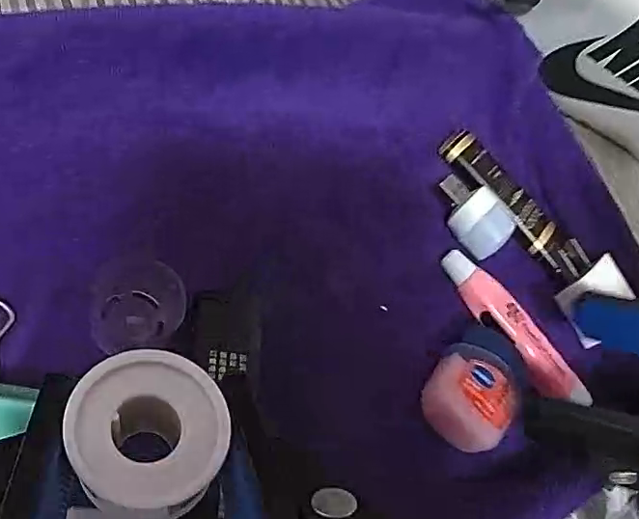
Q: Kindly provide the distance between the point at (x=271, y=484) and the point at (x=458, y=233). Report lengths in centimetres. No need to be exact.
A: 17 centimetres
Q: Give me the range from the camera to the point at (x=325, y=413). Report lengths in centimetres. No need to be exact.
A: 18 centimetres
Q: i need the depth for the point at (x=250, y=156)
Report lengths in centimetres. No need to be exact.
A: 22 centimetres
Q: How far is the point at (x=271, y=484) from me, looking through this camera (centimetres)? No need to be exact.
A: 9 centimetres
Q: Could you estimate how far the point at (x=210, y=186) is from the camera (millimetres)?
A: 206 millimetres
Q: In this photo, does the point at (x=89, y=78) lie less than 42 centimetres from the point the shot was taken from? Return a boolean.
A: true
